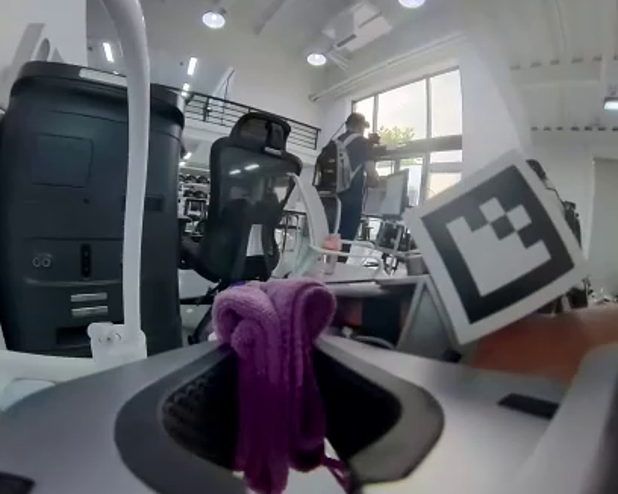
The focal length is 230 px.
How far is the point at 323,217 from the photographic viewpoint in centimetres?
116.2

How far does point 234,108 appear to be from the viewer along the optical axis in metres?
5.128

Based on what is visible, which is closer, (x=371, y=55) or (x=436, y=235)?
(x=436, y=235)

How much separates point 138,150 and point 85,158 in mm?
482

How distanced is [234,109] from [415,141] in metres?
4.566

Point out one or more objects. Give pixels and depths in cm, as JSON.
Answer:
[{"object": "dark cabinet", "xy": [76, 220], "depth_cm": 38.1}]

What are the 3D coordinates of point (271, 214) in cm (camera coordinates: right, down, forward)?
(-18.0, -16.0, 110.3)

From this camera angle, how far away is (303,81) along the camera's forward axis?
18.818ft

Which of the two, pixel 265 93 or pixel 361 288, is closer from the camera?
pixel 361 288

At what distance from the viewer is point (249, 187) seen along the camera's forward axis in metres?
0.958

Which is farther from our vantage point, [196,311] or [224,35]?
[224,35]

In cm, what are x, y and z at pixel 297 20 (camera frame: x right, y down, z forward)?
(-3.9, -528.4, 395.1)

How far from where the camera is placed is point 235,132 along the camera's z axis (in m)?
0.877

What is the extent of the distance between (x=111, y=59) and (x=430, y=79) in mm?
7407

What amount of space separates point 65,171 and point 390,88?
662.5cm

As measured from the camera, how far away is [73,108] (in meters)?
0.308

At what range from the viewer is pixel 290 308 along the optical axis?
0.306 ft

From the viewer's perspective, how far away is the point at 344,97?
5911 mm
